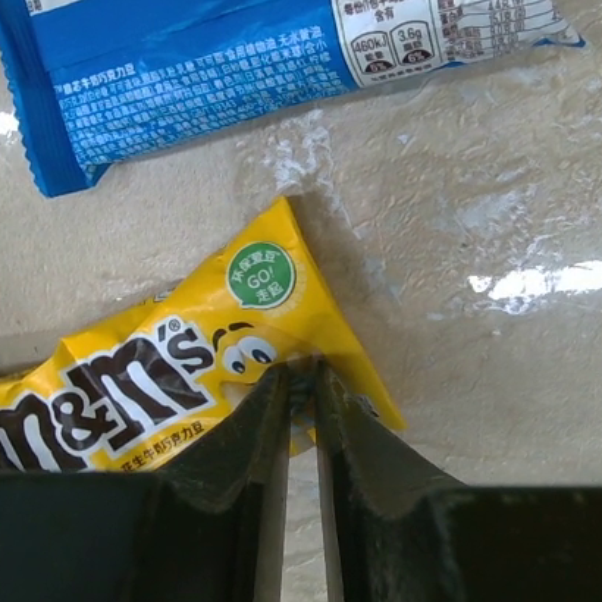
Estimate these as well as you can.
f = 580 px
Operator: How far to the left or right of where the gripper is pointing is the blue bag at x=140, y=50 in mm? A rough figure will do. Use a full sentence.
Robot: The side offset from the fingertips to the blue bag at x=140, y=50 works out to 33 mm left.
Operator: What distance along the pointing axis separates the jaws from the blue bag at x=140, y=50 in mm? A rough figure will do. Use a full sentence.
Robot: Measured along the approach axis, the fingertips are short of the blue bag at x=140, y=50 by 35 mm.
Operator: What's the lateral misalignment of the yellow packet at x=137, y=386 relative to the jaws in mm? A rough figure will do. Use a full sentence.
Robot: Measured sideways from the fingers, the position of the yellow packet at x=137, y=386 is 42 mm left.
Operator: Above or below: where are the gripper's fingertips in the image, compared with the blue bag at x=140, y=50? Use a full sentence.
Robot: The gripper's fingertips appear below the blue bag at x=140, y=50 in the image.
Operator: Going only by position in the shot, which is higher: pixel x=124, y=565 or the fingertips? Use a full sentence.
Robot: In the shot, the fingertips appear higher than pixel x=124, y=565.
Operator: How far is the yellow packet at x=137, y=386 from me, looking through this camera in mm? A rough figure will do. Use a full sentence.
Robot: The depth at the yellow packet at x=137, y=386 is 147 mm.
